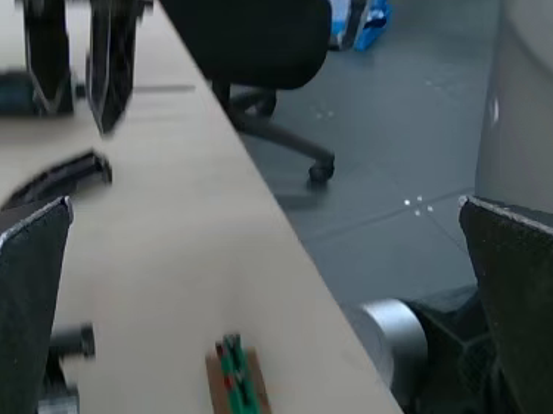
1. Depth to pixel [53, 164], please. A rough figure will do. Reply in plain English.
The depth is 39 centimeters.
2. Could you estimate how far pixel [87, 204] is from the camera? A rough figure will do. Reply in plain English.
I'd say 38 centimeters.
3. Which is closest to the camera between pixel [168, 366] and pixel [252, 276]? Reply in plain English.
Pixel [168, 366] sits closer.
4. distance camera pixel [111, 198]
A rough figure will do. Reply in plain English.
Looks like 39 centimeters.
5. Depth estimate for pixel [98, 105], please. A rough figure will do. Reply in plain English.
About 32 centimeters from the camera.
6. Guess how far pixel [205, 307] is from the lens. A rough figure will do. Reply in plain English.
The depth is 33 centimeters.
